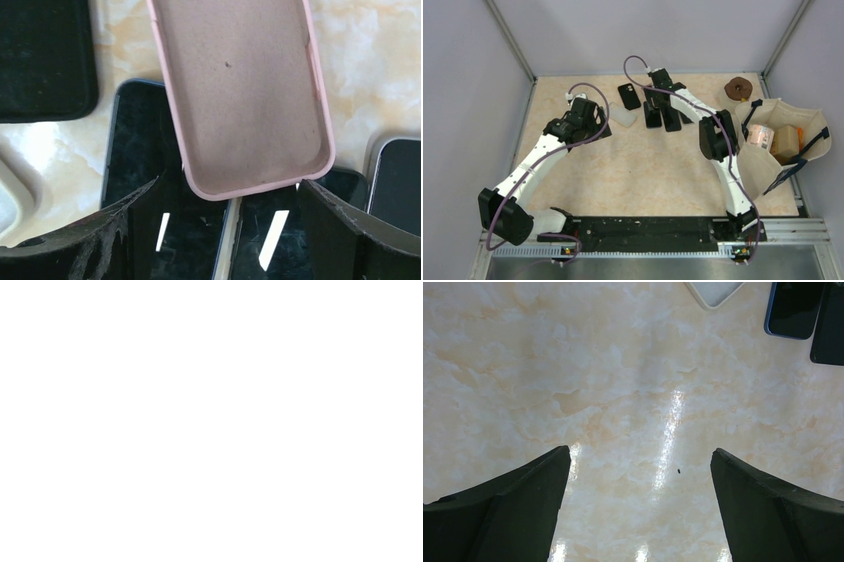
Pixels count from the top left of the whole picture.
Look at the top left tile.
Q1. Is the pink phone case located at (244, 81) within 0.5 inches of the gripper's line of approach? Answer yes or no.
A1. no

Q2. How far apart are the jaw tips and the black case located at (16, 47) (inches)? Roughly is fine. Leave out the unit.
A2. 5

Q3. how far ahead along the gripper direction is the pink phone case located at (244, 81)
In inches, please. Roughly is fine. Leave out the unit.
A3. 2

